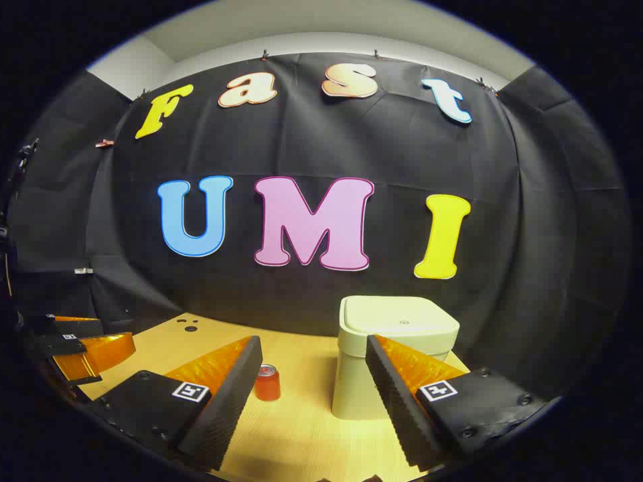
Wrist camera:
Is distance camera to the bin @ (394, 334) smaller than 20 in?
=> yep
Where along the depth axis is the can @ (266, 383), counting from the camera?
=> 14.0 in
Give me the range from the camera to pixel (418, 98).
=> 20.9 in
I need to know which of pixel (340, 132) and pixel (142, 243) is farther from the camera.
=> pixel (142, 243)
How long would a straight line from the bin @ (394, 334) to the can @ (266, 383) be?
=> 11.9 in
